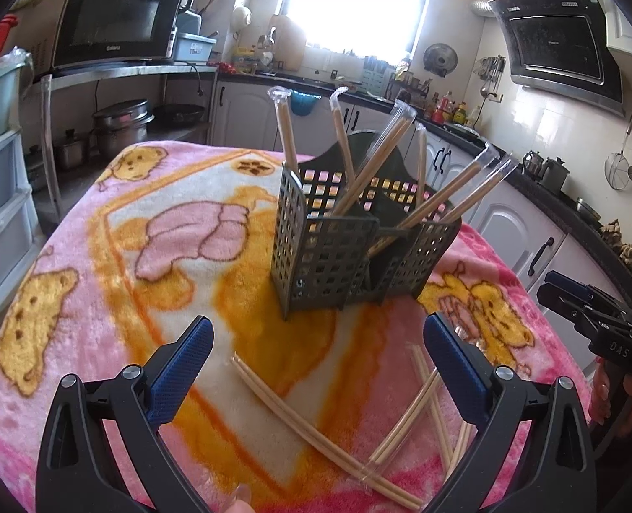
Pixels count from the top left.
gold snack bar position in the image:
Not in this picture
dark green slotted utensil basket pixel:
(357,250)
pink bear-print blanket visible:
True
